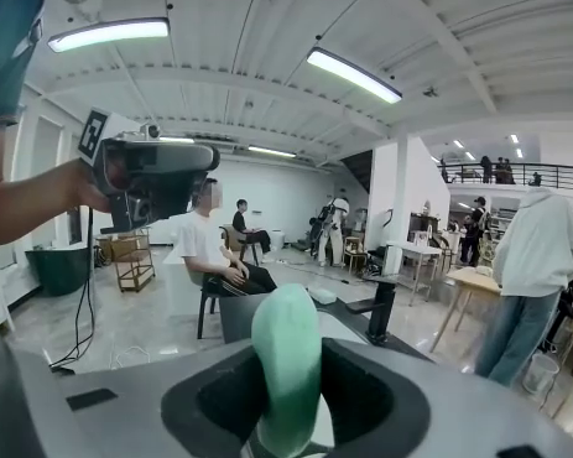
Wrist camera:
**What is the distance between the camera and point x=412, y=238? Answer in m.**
3.01 metres.

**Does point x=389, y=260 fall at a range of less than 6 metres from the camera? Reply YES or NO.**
YES.

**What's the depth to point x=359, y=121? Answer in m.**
2.84 metres.

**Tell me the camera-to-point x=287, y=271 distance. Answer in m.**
3.47 metres.

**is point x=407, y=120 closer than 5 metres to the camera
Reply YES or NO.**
YES.

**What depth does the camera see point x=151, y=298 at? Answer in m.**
1.94 metres.

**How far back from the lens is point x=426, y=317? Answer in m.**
1.80 metres.

